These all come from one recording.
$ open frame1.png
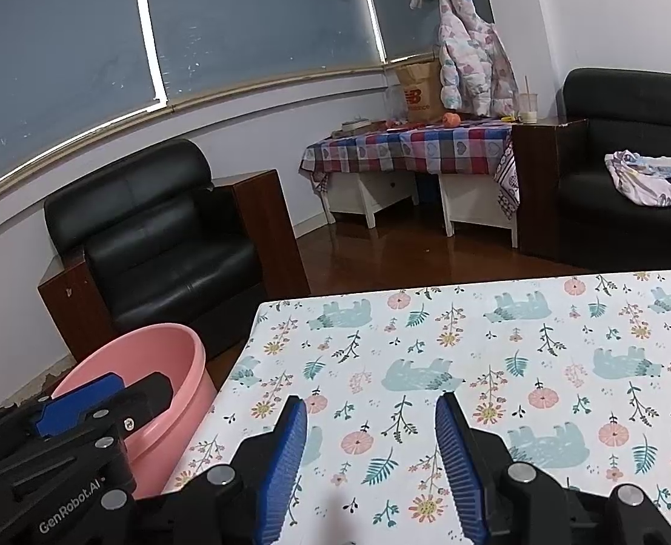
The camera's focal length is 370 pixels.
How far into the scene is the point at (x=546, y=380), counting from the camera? 9.5 inches.
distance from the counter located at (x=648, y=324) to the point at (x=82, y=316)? 49.4 inches.
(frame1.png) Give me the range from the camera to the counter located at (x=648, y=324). 9.8 inches.
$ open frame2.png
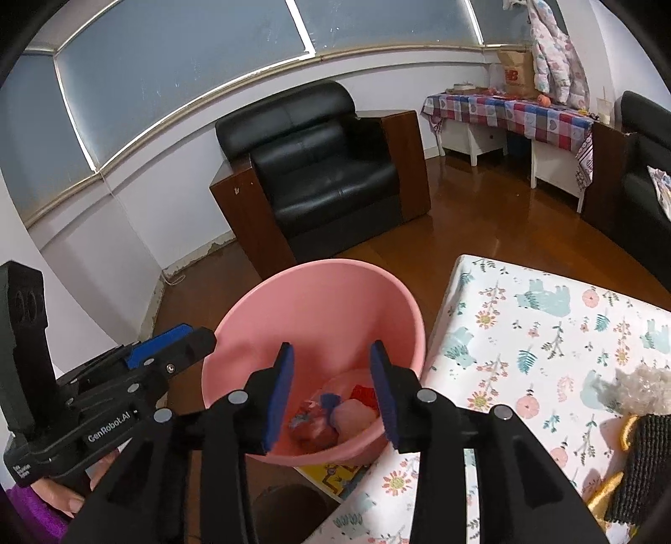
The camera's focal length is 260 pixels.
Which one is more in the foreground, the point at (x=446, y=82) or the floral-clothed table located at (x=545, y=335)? The floral-clothed table located at (x=545, y=335).
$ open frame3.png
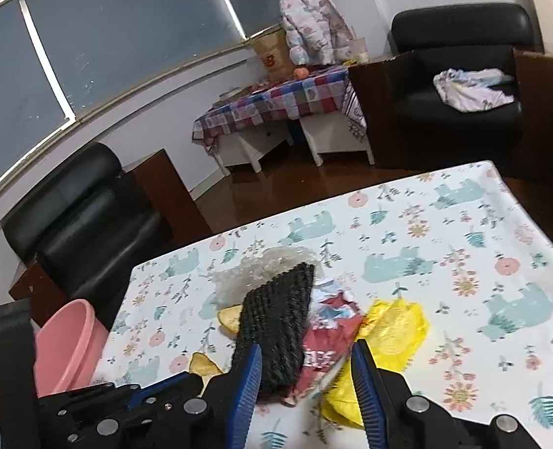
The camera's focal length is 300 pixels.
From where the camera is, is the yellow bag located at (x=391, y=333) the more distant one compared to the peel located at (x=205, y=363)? No.
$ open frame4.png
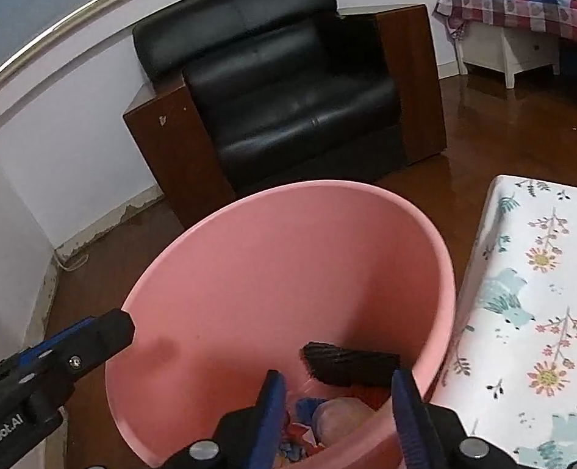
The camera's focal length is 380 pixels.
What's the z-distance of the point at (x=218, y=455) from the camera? 2.8 inches.
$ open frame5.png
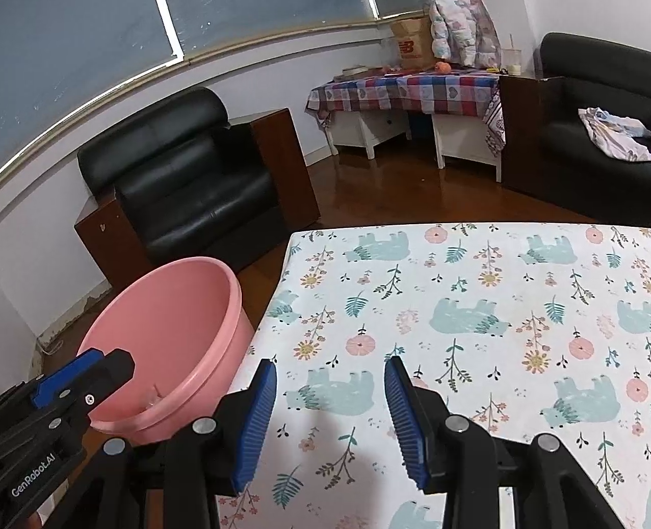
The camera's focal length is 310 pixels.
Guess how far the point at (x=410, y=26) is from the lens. 53.5 inches.
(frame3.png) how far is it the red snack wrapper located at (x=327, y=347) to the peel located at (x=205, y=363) 3.9 inches.
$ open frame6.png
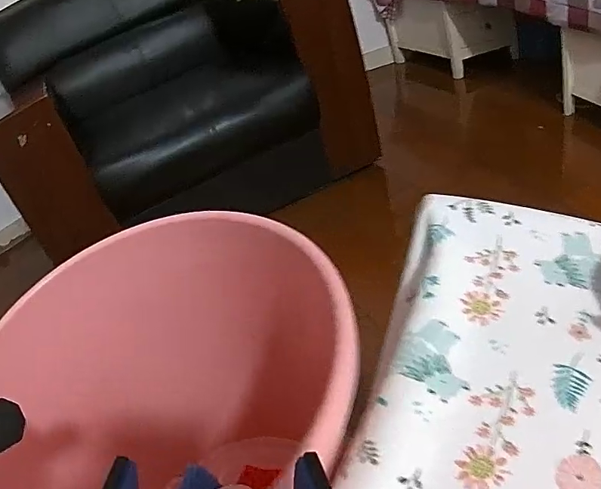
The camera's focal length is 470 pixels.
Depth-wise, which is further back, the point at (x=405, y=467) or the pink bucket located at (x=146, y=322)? The pink bucket located at (x=146, y=322).
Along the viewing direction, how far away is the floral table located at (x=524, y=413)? 6.8 inches.
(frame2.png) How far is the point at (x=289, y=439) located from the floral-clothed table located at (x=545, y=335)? 12.1 inches.
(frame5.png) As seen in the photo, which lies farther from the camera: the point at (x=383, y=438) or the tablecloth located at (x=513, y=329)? The tablecloth located at (x=513, y=329).
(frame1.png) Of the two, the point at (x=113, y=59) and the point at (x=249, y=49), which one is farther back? The point at (x=249, y=49).
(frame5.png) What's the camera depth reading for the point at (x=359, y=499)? 5.8 inches.
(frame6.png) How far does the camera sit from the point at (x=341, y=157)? 48.2 inches.
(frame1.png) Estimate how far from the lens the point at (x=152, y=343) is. 16.1 inches.
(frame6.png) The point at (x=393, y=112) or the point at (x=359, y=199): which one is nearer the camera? The point at (x=359, y=199).
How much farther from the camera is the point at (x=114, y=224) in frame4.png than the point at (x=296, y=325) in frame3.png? 61.0 inches.
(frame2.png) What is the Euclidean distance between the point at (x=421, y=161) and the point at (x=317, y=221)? 21.3 inches.
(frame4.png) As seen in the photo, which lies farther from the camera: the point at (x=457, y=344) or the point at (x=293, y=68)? The point at (x=293, y=68).
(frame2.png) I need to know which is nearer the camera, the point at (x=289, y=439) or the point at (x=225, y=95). The point at (x=289, y=439).
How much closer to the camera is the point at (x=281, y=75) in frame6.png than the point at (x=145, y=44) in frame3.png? 25.1 inches.
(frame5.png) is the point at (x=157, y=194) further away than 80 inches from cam No.
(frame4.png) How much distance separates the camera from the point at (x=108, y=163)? 62.9 inches.
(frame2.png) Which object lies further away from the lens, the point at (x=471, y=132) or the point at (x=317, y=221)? The point at (x=471, y=132).
